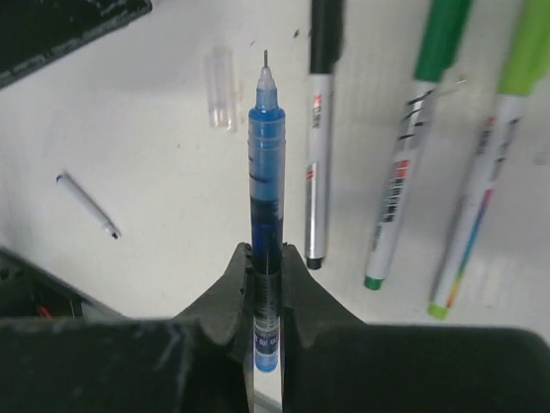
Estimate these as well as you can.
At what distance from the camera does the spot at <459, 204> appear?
I'd say 16.4 centimetres.

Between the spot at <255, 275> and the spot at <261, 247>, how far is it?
About 0.9 centimetres, straight-line.

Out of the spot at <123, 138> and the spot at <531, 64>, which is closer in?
The spot at <531, 64> is closer to the camera.

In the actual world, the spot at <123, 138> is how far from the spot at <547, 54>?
Roughly 25.8 centimetres.

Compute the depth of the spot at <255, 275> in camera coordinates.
Roughly 11.6 centimetres from the viewpoint.

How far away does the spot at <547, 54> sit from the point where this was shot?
Close to 12.9 centimetres.

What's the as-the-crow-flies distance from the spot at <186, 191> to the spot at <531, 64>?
Just about 20.0 centimetres.

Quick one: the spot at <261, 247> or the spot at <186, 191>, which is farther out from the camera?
The spot at <186, 191> is the more distant one.

